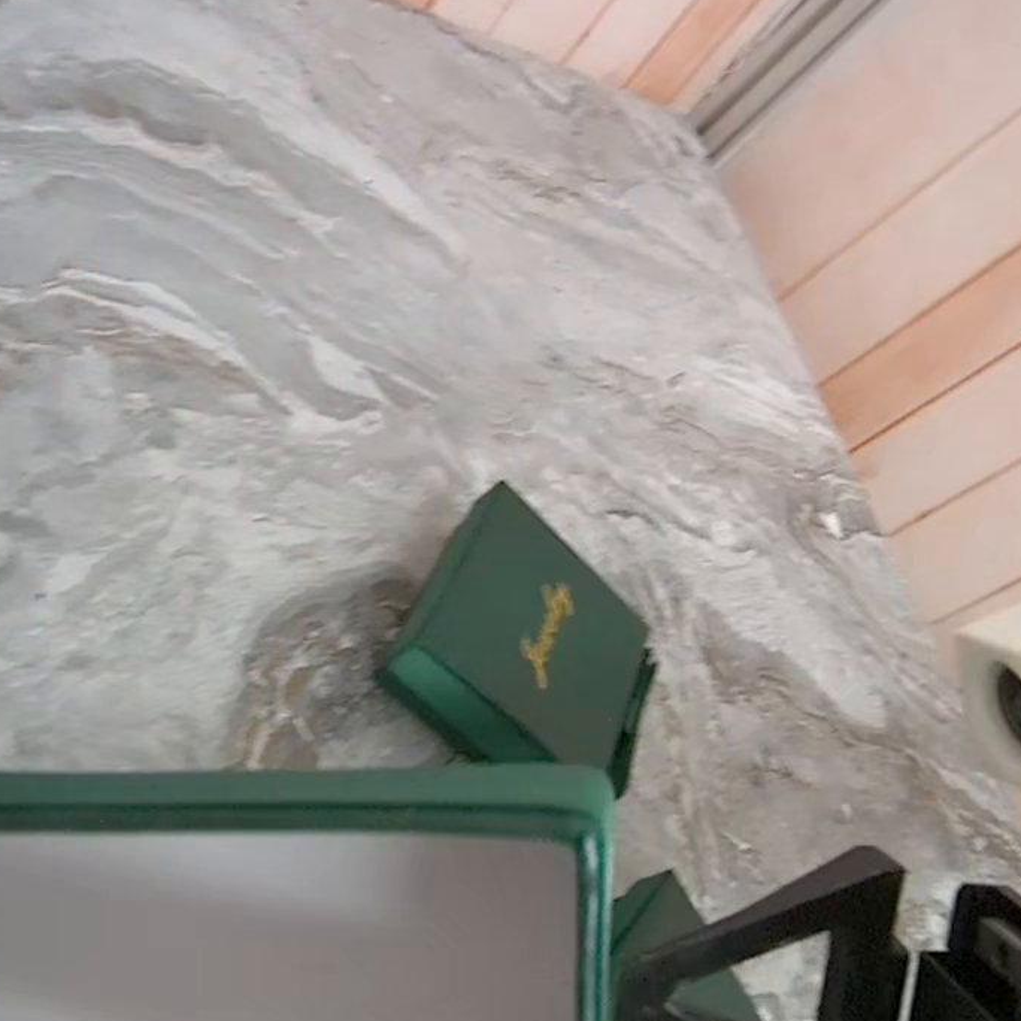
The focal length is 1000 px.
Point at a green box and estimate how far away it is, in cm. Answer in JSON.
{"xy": [521, 662], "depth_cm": 34.2}
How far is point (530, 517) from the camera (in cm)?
37.3
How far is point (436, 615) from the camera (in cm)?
32.5
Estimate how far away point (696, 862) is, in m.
0.417
